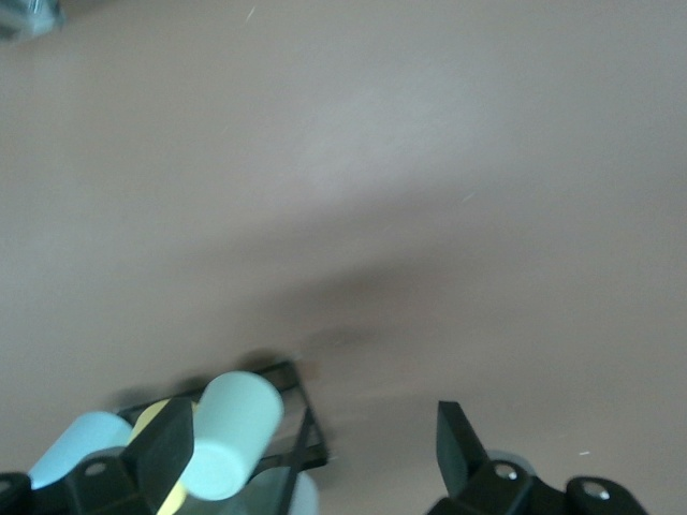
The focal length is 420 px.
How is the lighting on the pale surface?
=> Dim and uneven, with soft shadows
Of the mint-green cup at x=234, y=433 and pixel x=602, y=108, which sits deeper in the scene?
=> Pixel x=602, y=108
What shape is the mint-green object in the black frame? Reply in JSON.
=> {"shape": "cylinder"}
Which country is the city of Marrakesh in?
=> Morocco
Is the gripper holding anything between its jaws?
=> No, there is nothing between the gripper's jaws.
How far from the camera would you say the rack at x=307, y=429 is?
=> 43.1 cm
